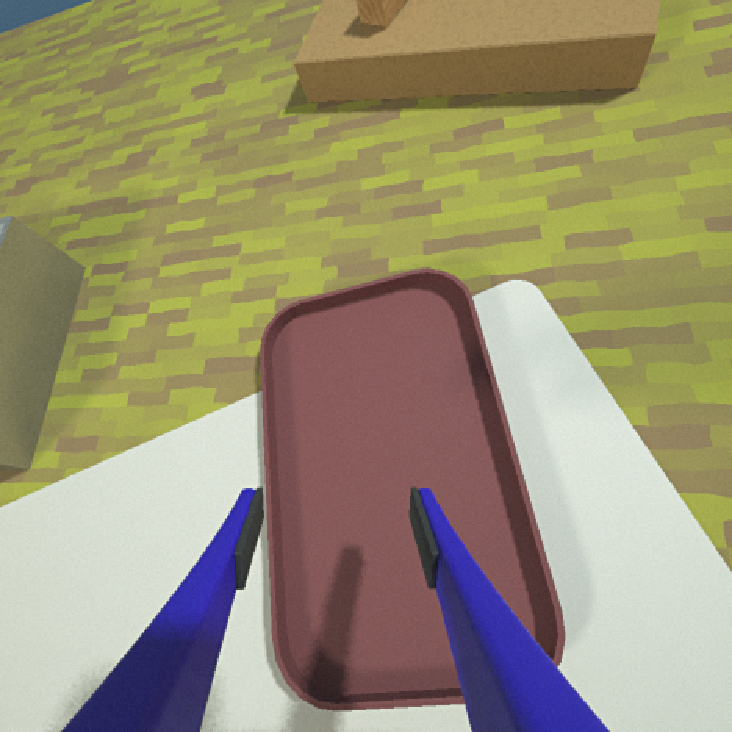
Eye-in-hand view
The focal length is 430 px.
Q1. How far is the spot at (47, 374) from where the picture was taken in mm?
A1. 237 mm

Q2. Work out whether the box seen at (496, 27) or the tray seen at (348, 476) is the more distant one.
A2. the box

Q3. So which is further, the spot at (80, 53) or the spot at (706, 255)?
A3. the spot at (80, 53)

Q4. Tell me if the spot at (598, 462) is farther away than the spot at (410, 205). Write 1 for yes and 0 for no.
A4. 0

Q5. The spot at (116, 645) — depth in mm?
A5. 177 mm

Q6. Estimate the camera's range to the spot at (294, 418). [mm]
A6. 194 mm

